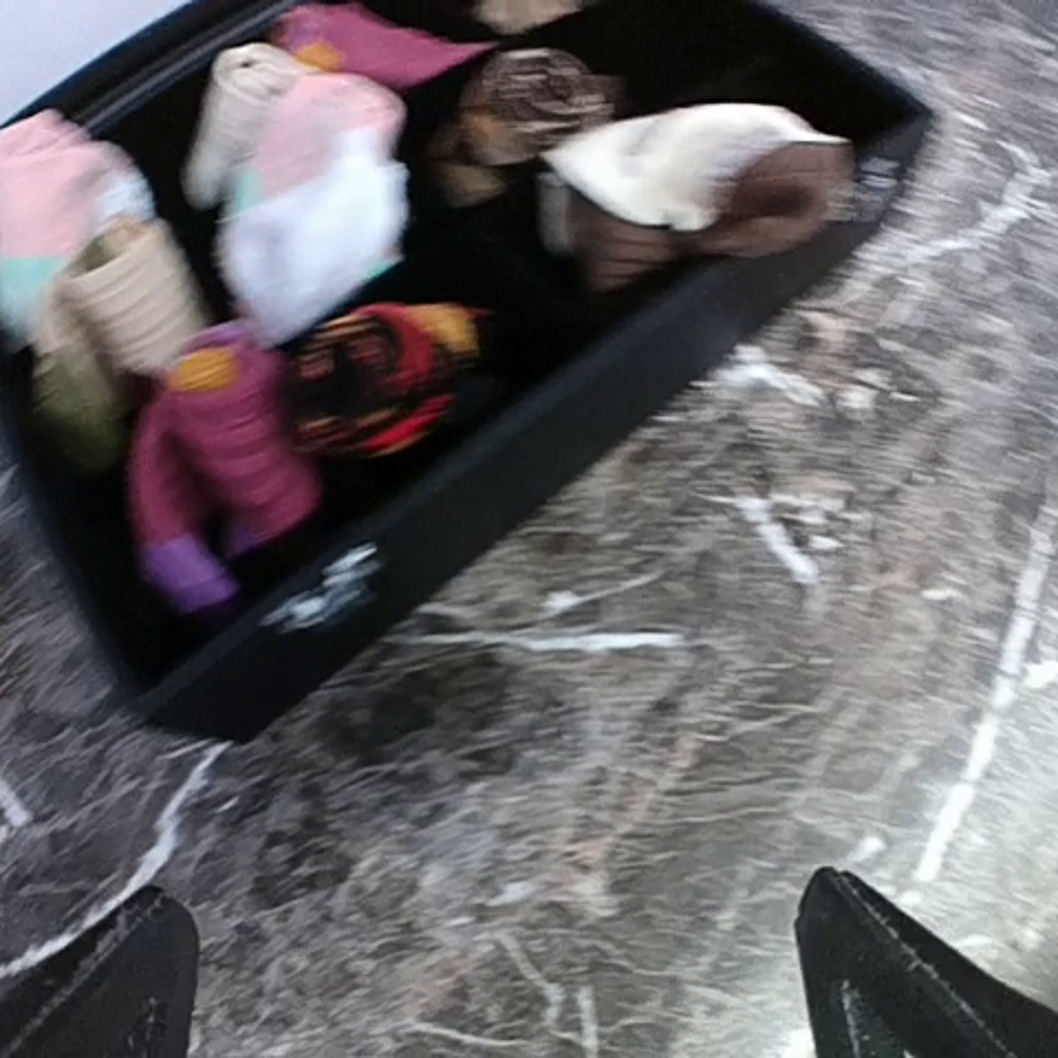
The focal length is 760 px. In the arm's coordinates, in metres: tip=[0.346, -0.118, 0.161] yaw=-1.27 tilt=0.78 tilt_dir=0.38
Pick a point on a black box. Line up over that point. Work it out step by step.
Black box: at (591, 369)
Going straight down, the gripper lands at: (532, 857)
Offset right in the picture: about 0.022 m
Offset up in the picture: about 0.130 m
Picture right, in the arm's axes = (cos(yaw), sin(yaw)) = (cos(-1.27), sin(-1.27)) = (0.296, -0.955)
Picture up, in the arm's axes = (-sin(yaw), cos(yaw)) = (0.955, 0.296)
Move = offset right * picture right + offset up * picture up = 0.022 * (0.296, -0.955) + 0.130 * (0.955, 0.296) = (0.131, 0.017) m
Goal = tip + move = (0.346, -0.118) + (0.131, 0.017) = (0.477, -0.101) m
Distance to move = sqrt(0.131^2 + 0.017^2) = 0.132 m
Lined up already (within 0.02 m)? 0.132 >= 0.02, so no
